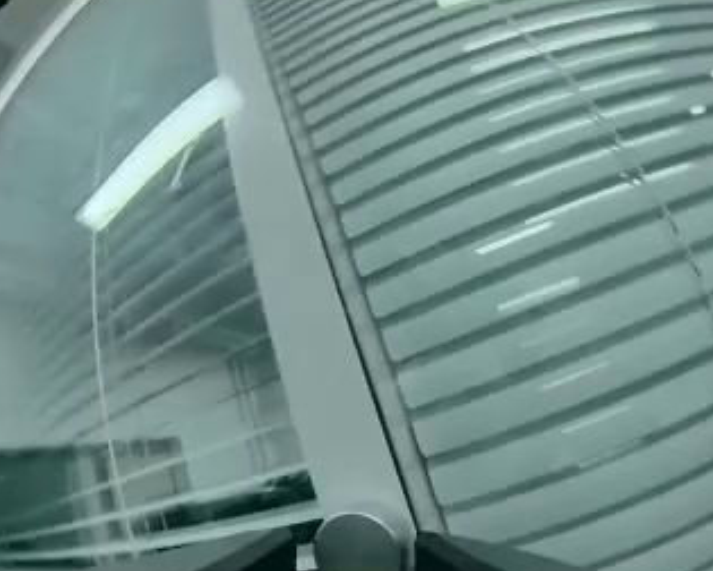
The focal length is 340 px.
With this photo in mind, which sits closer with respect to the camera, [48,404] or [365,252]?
[365,252]

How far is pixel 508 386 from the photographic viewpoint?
0.426ft

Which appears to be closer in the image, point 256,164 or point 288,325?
point 288,325

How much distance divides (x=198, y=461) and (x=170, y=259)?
0.132 metres

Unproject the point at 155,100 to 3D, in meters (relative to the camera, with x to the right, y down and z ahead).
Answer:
(-0.186, -0.183, 0.296)

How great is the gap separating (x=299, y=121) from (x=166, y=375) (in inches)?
7.02

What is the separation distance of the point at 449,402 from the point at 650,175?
14.4 cm

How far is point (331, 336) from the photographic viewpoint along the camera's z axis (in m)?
0.124

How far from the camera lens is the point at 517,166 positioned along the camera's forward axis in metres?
0.158

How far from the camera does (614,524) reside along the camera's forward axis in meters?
0.095

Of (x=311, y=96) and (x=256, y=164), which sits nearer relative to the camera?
(x=256, y=164)

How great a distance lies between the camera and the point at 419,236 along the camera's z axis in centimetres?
16.4

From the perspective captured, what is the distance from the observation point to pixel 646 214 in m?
0.130

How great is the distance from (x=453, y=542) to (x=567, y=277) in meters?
0.116

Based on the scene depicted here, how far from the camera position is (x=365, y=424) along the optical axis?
0.109 meters

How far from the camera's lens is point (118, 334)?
220 millimetres

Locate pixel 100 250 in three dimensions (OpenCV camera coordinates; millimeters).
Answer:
(-214, -40, 258)

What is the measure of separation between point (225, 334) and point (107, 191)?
21.4 cm

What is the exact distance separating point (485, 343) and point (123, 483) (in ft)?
0.811

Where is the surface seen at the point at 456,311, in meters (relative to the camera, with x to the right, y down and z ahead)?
(0.044, 0.010, 0.147)

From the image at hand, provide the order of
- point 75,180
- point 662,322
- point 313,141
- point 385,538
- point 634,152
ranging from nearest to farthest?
point 385,538, point 662,322, point 634,152, point 313,141, point 75,180

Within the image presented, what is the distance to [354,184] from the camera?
0.186 meters

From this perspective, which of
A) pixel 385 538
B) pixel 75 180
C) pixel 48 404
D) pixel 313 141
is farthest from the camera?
pixel 75 180
